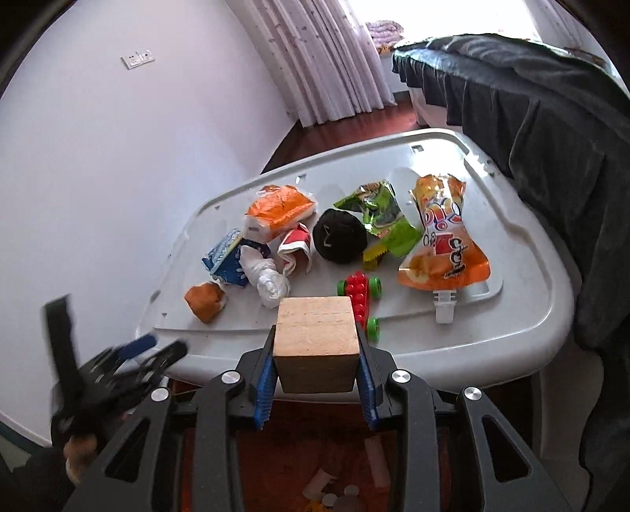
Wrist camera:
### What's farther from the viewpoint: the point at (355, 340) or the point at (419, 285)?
the point at (419, 285)

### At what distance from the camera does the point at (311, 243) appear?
approx. 314mm

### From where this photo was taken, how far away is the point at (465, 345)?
approx. 158mm

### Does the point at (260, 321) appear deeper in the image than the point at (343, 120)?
no

